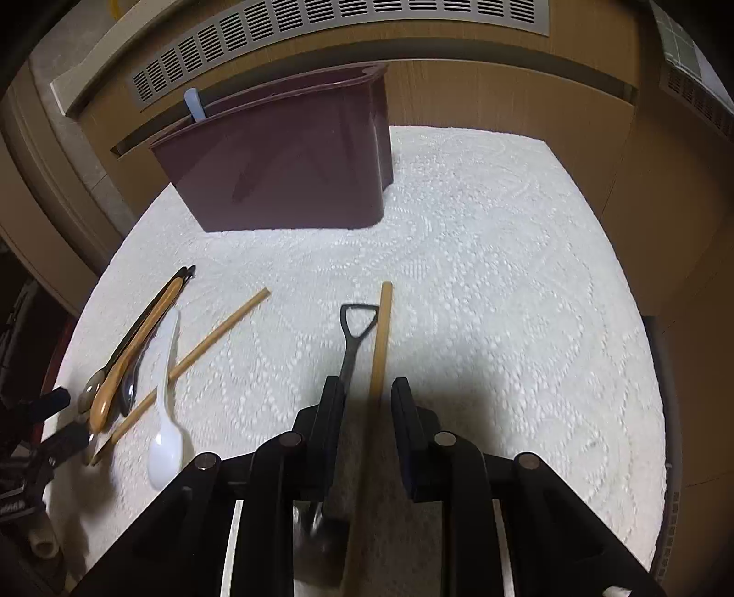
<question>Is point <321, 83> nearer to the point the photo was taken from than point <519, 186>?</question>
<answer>yes</answer>
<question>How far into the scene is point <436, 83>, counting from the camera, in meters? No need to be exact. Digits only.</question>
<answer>0.24</answer>
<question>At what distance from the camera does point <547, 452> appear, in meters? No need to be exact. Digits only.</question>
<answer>0.10</answer>
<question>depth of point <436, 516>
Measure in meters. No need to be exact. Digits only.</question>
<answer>0.09</answer>
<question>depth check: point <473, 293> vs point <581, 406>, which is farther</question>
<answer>point <473, 293></answer>
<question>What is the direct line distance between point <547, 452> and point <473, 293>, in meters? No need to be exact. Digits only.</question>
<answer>0.09</answer>
